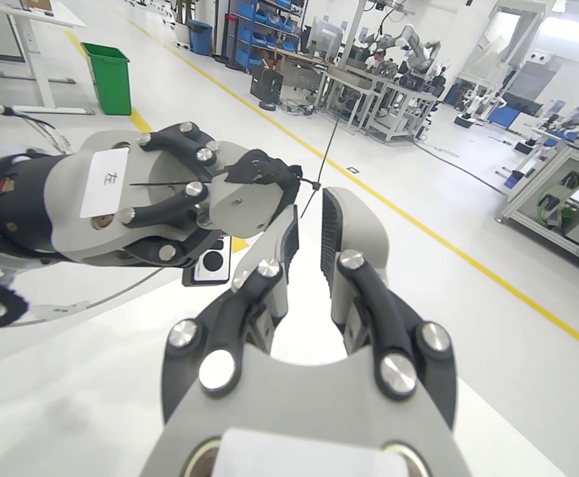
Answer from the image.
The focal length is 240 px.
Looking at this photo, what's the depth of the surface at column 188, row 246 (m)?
0.150 m
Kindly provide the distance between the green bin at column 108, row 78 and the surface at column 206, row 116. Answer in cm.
85.0 cm
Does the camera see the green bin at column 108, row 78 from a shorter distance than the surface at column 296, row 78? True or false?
true
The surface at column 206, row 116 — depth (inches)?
98.1 in
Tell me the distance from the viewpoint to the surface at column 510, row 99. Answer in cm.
445.6 cm
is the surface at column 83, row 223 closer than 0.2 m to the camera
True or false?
true
